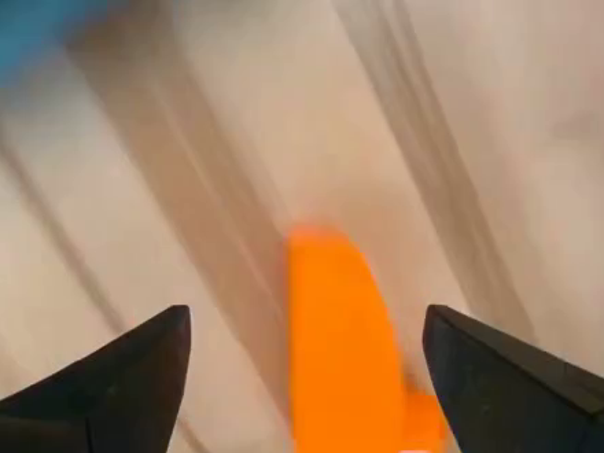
> Find the left/right offset of the blurred orange block at (343, 358) relative to the tips of the gripper. Use cm.
1.8 to the right
> Along the tool's pointing axis, how far past the tip is the blurred orange block at (343, 358)? Use cm.
4.6
